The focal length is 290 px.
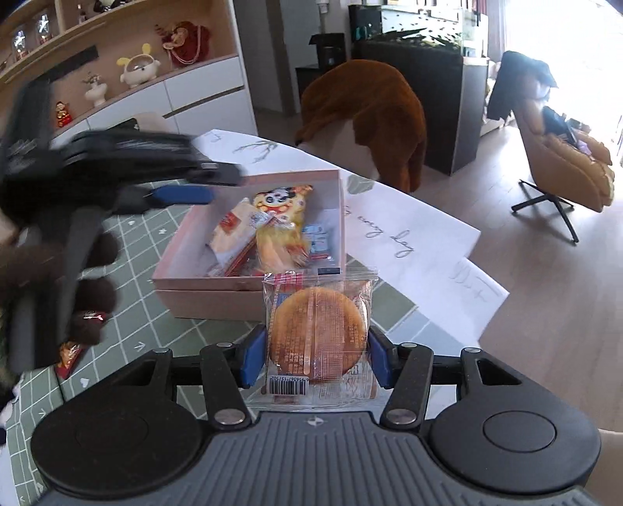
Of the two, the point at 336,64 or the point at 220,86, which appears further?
the point at 336,64

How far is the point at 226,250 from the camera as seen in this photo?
326 millimetres

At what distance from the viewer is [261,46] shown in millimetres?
2575

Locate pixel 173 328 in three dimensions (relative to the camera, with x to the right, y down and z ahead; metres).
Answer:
(-0.164, 0.075, 0.301)

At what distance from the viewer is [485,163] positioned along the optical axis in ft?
6.614

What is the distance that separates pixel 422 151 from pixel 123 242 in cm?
96.2

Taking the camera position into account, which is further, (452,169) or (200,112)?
(452,169)

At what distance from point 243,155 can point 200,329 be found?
430 mm

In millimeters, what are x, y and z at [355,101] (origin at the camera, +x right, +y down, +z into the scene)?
(139, -567, 901)

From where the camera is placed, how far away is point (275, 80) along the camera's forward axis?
280.7 cm

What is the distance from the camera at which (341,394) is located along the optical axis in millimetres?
112

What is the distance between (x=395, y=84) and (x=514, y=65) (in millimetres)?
1069

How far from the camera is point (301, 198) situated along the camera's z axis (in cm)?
38.0

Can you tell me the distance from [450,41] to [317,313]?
2.105 m

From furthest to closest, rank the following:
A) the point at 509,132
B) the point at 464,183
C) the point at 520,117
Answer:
the point at 509,132 > the point at 464,183 > the point at 520,117

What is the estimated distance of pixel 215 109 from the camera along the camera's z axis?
1.298 metres

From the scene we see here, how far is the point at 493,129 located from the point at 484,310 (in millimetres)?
3133

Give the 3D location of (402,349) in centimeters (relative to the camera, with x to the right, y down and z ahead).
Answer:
(3.0, 3.0, 9.6)

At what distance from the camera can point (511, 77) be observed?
1133 millimetres

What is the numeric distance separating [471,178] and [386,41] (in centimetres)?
119.9

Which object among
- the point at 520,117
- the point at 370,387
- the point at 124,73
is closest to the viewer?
the point at 370,387

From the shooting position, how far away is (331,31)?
1810mm

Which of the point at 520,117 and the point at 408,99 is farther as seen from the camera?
the point at 520,117
